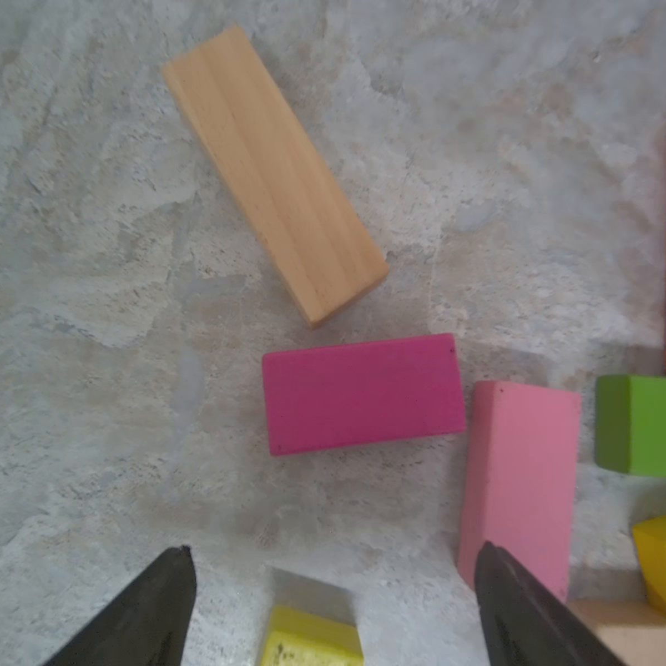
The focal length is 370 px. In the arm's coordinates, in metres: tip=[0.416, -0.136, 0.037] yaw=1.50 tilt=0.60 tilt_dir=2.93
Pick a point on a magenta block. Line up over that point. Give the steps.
Magenta block: at (363, 394)
Spot straight below the gripper: (331, 531)
Gap right in the image ≈ 0.008 m
Gap up in the image ≈ 0.040 m
Image right, in the arm's axes = (cos(yaw), sin(yaw)) = (cos(1.50), sin(1.50)) = (0.071, 0.997)
Image up, in the arm's axes = (-sin(yaw), cos(yaw)) = (-0.997, 0.071)
Move = gap right · image right + gap up · image up = 0.008 · (0.071, 0.997) + 0.040 · (-0.997, 0.071) = (-0.039, 0.011) m
New position = tip + move = (0.416, -0.136) + (-0.039, 0.011) = (0.377, -0.125) m
Distance to move = √((-0.039)² + 0.011²) = 0.041 m
Lined up before moving (within 0.02 m)? 0.041 ≥ 0.02, so no
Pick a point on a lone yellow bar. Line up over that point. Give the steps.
Lone yellow bar: at (309, 634)
Spot straight below the gripper: (331, 531)
Gap right in the image ≈ -0.007 m
Gap up in the image ≈ -0.024 m
Image right, in the arm's axes = (cos(yaw), sin(yaw)) = (cos(1.50), sin(1.50)) = (0.071, 0.997)
Image up, in the arm's axes = (-sin(yaw), cos(yaw)) = (-0.997, 0.071)
Move = gap right · image right + gap up · image up = -0.007 · (0.071, 0.997) + (-0.024) · (-0.997, 0.071) = (0.023, -0.009) m
New position = tip + move = (0.416, -0.136) + (0.023, -0.009) = (0.439, -0.145) m
Distance to move = √(0.023² + (-0.009)²) = 0.025 m
Lined up before moving (within 0.02 m)? 0.025 ≥ 0.02, so no
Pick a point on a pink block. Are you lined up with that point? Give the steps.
Pink block: at (519, 478)
Spot straight below the gripper: (331, 531)
Gap right in the image ≈ 0.053 m
Gap up in the image ≈ 0.017 m
Image right, in the arm's axes = (cos(yaw), sin(yaw)) = (cos(1.50), sin(1.50)) = (0.071, 0.997)
Image up, in the arm's axes = (-sin(yaw), cos(yaw)) = (-0.997, 0.071)
Move = gap right · image right + gap up · image up = 0.053 · (0.071, 0.997) + 0.017 · (-0.997, 0.071) = (-0.013, 0.054) m
New position = tip + move = (0.416, -0.136) + (-0.013, 0.054) = (0.403, -0.082) m
Distance to move = √((-0.013)² + 0.054²) = 0.056 m
Lined up (within 0.02 m)? 0.056 ≥ 0.02, so no
